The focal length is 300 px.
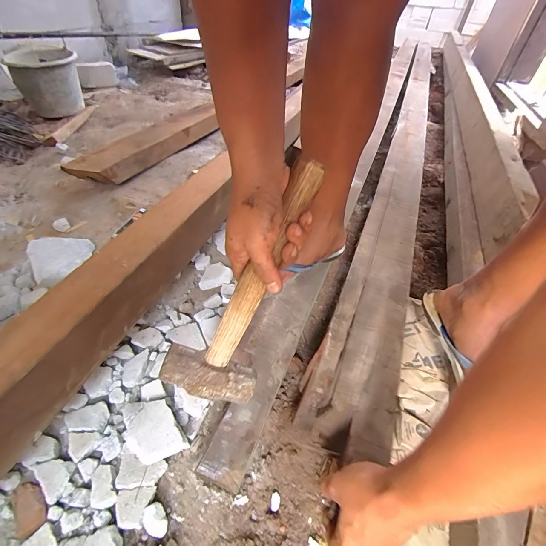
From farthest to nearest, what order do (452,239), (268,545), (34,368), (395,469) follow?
(452,239)
(268,545)
(34,368)
(395,469)

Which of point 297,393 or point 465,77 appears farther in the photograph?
point 465,77

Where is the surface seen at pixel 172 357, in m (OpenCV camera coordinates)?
(-0.107, 0.091, 0.321)

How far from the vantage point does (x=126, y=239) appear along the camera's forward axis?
454 millimetres

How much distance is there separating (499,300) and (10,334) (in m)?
0.60

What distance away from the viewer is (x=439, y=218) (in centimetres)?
94.8

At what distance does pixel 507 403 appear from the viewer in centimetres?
16.6

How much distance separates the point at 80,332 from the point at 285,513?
0.37 m

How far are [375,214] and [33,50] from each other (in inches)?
60.12

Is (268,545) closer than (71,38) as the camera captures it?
Yes

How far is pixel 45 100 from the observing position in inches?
49.00

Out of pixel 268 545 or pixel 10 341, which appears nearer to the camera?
pixel 10 341

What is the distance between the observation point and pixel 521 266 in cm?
37.0

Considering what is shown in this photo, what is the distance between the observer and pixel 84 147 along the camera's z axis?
114.8 cm

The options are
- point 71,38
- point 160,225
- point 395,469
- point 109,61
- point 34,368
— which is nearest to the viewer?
point 395,469

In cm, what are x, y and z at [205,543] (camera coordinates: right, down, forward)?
(-8.5, 34.2, 37.8)

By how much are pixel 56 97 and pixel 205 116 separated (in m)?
0.67

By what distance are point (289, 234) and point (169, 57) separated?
7.362ft

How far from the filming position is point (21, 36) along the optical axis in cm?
144.2

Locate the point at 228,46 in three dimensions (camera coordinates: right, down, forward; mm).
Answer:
(-37, -186, 246)

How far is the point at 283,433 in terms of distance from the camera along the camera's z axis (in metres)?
0.47

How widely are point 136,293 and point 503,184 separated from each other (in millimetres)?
844

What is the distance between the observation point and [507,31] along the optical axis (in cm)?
148.2
